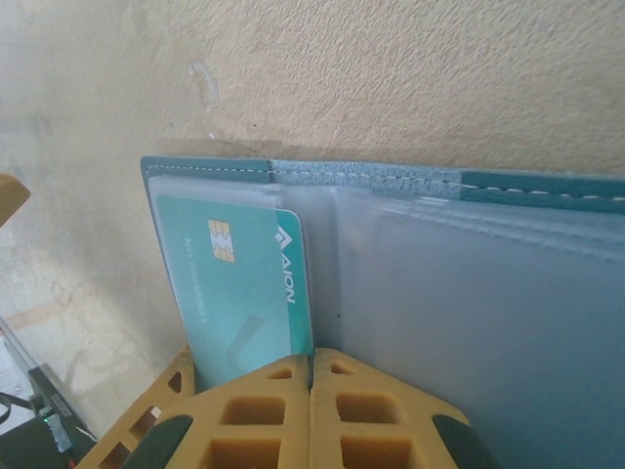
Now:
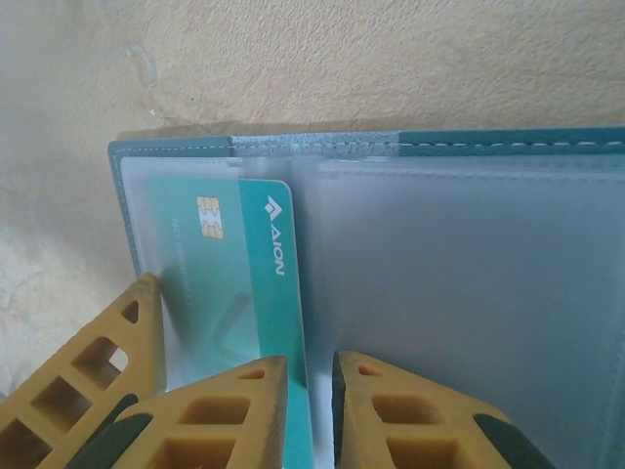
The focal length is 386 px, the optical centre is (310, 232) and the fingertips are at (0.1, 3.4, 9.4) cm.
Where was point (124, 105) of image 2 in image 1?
[183, 125]
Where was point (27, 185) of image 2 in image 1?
[88, 194]
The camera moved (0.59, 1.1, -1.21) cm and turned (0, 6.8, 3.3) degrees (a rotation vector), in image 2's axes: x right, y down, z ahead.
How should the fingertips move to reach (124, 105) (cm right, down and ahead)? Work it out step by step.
Same point in image 1: (183, 125)
Lens distortion: small
Corrected for the turn = (183, 125) rotated by (0, -6.8, -3.3) degrees = (124, 129)
Disparity in y = 129 − 105 = 24 px
Pixels from centre = 129 − 232 = -103 px
Depth = (focal length × move down − pixels from centre × move ahead) ÷ disparity = (386 × 1.1 − (-103) × (-1.21)) ÷ 24 = (424.6 − 124.63) ÷ 24 = 299.97 ÷ 24 = 12.5 cm
Right of the camera = (x − centre x) × depth ÷ focal length = (124 − 310) × 12.5 ÷ 386 = -6.0 cm
Down from the camera = (y − centre y) × depth ÷ focal length = (105 − 232) × 12.5 ÷ 386 = -4.1 cm
Offset = (right, down, depth) − fingertips = (-6.0, -4.1, 12.5) − (0.1, 3.4, 9.4) = (-6.1, -7.5, 3.1) cm
Would closing now pinch that exact spot? no
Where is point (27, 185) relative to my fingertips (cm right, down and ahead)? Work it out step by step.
Same point in image 1: (88, 194)
Lens distortion: small
Corrected for the turn = (88, 194) rotated by (0, -6.8, -3.3) degrees = (20, 206)
Disparity in y = 206 − 185 = 21 px
Pixels from centre = 206 − 232 = -26 px
Depth = (focal length × move down − pixels from centre × move ahead) ÷ disparity = (386 × 1.1 − (-26) × (-1.21)) ÷ 21 = (424.6 − 31.46) ÷ 21 = 393.14 ÷ 21 = 18.7 cm
Right of the camera = (x − centre x) × depth ÷ focal length = (27 − 310) × 18.7 ÷ 386 = -13.7 cm
Down from the camera = (y − centre y) × depth ÷ focal length = (185 − 232) × 18.7 ÷ 386 = -2.3 cm
Offset = (right, down, depth) − fingertips = (-13.7, -2.3, 18.7) − (0.1, 3.4, 9.4) = (-13.8, -5.7, 9.3) cm
Would closing now pinch that exact spot? no
